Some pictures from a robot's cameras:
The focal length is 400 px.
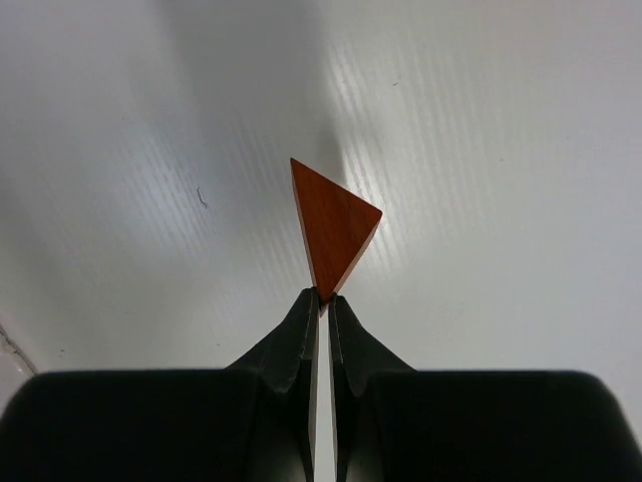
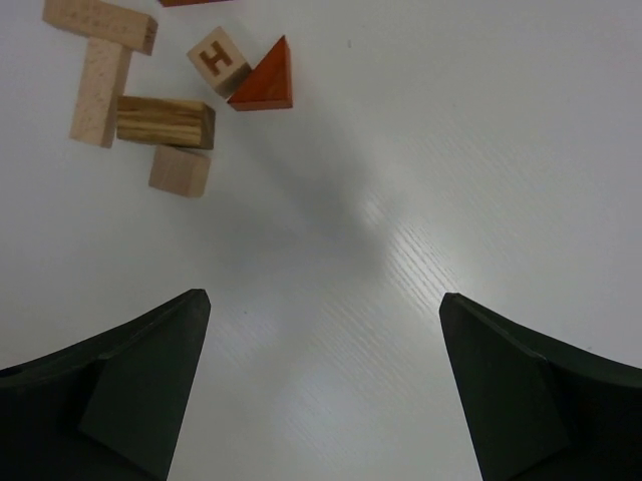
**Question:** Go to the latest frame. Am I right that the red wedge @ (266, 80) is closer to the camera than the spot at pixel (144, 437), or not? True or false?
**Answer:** false

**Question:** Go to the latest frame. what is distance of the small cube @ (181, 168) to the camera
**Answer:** 27.2 cm

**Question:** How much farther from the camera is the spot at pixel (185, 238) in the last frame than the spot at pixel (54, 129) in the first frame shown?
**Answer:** 12.2 cm

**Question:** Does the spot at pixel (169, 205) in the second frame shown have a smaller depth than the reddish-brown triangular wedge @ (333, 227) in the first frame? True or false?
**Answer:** false

